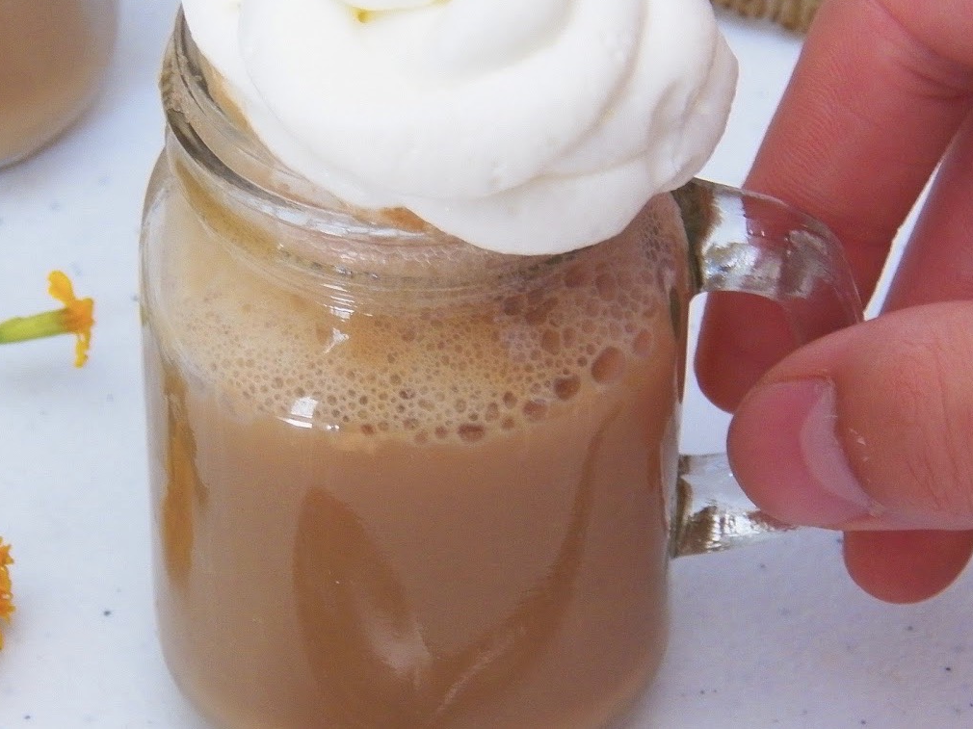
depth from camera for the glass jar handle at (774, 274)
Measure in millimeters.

Around 287 millimeters.

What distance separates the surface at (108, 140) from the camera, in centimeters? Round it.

Its depth is about 39 centimeters.

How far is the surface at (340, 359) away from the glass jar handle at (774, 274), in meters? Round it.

roughly 0.05 meters

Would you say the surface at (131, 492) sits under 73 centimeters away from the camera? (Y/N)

Y.

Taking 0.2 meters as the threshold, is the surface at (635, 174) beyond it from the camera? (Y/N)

Y.

